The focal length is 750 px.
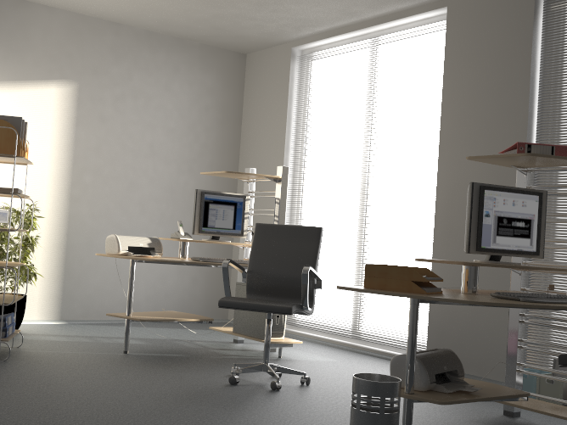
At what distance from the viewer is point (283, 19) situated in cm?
703

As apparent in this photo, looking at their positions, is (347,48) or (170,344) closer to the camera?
(170,344)

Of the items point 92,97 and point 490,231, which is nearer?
point 490,231

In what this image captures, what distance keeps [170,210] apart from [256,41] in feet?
6.51

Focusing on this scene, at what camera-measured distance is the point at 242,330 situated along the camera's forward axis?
20.4ft

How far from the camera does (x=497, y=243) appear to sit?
4.07 m

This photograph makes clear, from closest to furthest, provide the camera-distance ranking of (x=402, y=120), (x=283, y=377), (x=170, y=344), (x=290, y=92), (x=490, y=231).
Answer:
(x=490, y=231), (x=283, y=377), (x=170, y=344), (x=402, y=120), (x=290, y=92)

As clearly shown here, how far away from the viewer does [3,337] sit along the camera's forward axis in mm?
5051

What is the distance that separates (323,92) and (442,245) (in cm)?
219

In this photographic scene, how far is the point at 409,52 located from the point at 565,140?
176 centimetres

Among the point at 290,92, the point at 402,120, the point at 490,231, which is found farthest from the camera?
the point at 290,92

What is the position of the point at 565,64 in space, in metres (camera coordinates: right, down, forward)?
(1.98, -1.04, 5.42)

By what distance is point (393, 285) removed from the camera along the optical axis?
140 inches

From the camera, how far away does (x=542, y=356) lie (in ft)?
17.7

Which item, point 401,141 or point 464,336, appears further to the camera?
point 401,141

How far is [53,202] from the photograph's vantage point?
702 cm

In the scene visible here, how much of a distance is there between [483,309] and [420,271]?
2.20 m

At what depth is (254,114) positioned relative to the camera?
8.20 metres

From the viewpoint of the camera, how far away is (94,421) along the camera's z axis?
11.7 feet

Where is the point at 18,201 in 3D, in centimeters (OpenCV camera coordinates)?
(-245, -10, 681)

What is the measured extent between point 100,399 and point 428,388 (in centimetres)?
175

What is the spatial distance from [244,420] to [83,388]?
3.40 ft

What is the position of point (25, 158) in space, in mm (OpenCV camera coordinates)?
(-1775, -373, 5072)
